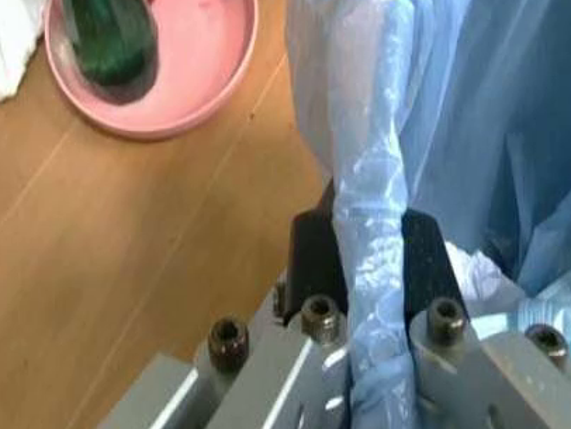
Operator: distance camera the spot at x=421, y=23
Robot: Roughly 11.3 centimetres
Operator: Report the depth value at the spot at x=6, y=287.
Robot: Roughly 40.8 centimetres
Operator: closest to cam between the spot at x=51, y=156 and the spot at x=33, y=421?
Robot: The spot at x=33, y=421
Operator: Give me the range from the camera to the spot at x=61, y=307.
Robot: Roughly 40.5 centimetres
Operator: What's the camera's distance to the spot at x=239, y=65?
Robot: Roughly 46.1 centimetres
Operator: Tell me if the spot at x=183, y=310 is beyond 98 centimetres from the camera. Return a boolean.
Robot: False
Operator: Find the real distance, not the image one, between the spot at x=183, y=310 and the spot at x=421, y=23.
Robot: Roughly 33.7 centimetres
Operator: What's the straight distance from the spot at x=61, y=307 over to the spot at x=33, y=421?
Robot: Roughly 7.0 centimetres
